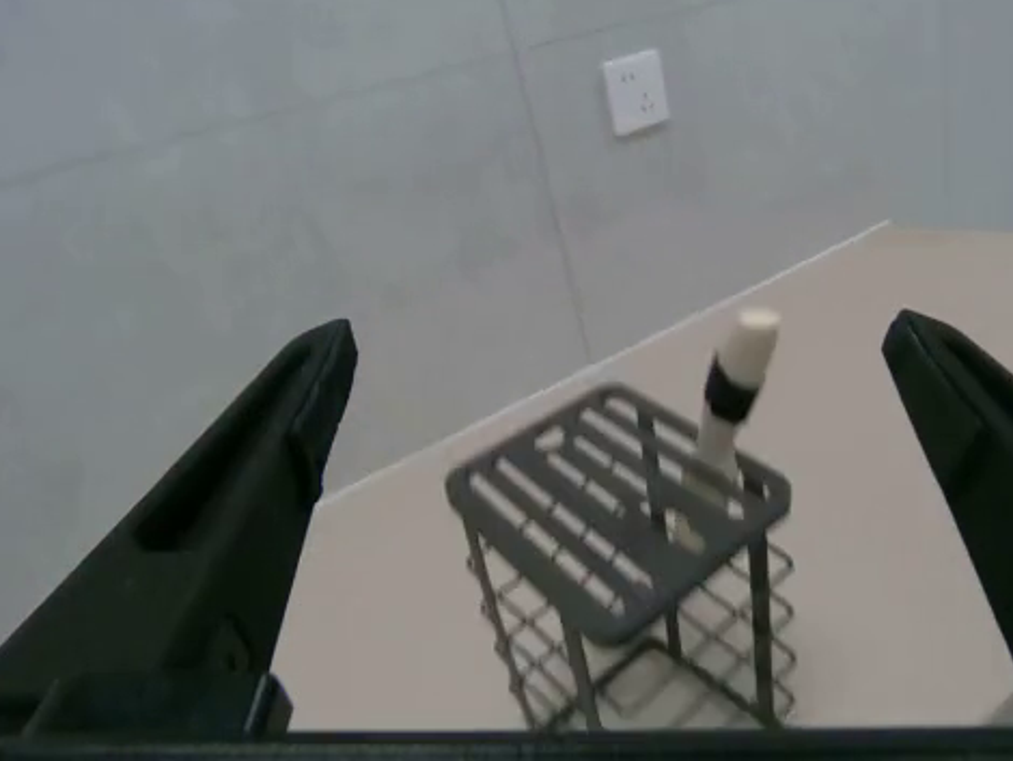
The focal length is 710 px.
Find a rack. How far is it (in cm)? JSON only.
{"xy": [578, 503], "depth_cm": 31.4}
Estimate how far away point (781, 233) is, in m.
1.07
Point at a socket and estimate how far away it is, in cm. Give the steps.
Location: (634, 91)
Endpoints: (629, 55), (644, 131)
Size in the image = √((644 - 629)² + (131 - 55)²) = 77 px
Actual size ≈ 8.9 cm
Distance from the camera = focal length · actual size / size in the image = 710 · 8.9 / 77 = 82.1 cm
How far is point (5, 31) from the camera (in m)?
0.53
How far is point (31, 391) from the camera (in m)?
0.60
